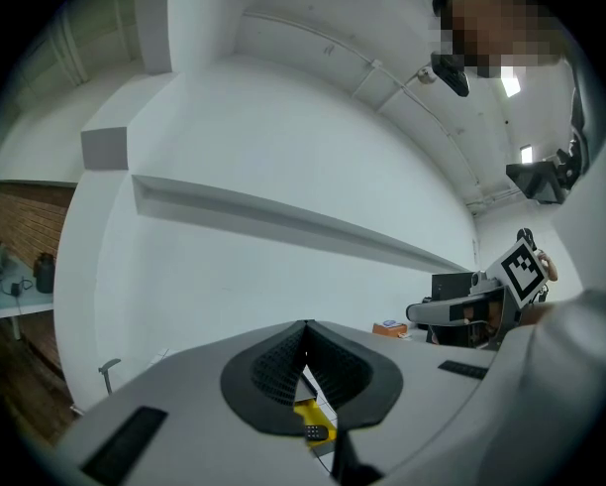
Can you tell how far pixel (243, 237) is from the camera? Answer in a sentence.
Measured from the camera, pixel (243, 237) is 73.8 cm away.
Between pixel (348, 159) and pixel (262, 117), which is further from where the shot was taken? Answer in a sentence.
Comparing how far pixel (262, 117) and pixel (348, 159) are from the camera, the farther is pixel (348, 159).
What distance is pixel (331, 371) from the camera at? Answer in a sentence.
The estimated depth of pixel (331, 371) from the camera is 6.8 cm.
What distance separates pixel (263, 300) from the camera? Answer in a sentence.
Pixel (263, 300) sits 72.5 cm from the camera.
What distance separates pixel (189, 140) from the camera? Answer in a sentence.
The depth at pixel (189, 140) is 56.1 cm.
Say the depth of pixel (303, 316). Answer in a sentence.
Pixel (303, 316) is at a depth of 78.4 cm.
